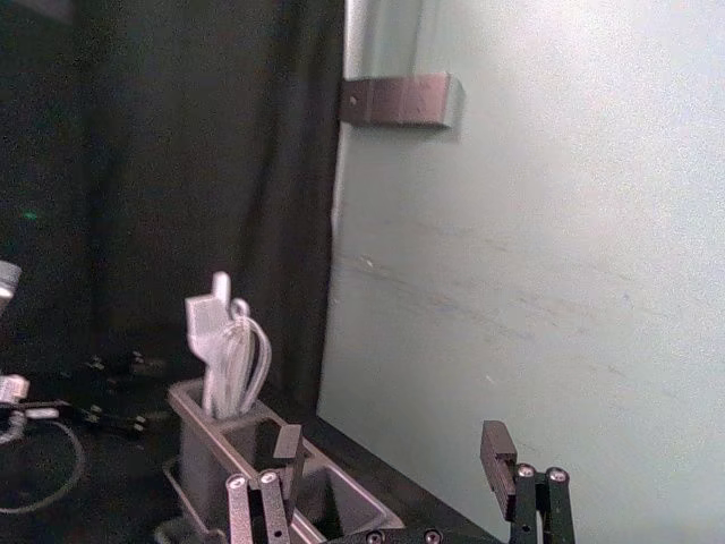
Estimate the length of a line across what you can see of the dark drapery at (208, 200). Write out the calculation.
True size: about 48.5 cm
Endpoints: (82, 198), (330, 203)
Apparent size = sqrt((330 - 82)^2 + (203 - 198)^2) = 248 px
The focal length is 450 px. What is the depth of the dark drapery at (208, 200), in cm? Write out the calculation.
Depth = focal length * true size / apparent size = 450 * 48.5 / 248 = 88.0 cm
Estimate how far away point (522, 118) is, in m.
0.734
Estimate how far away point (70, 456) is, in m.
0.518
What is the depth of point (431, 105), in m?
0.808
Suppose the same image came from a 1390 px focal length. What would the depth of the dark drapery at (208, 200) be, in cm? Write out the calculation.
Depth = focal length * true size / apparent size = 1390 * 48.5 / 248 = 271.8 cm
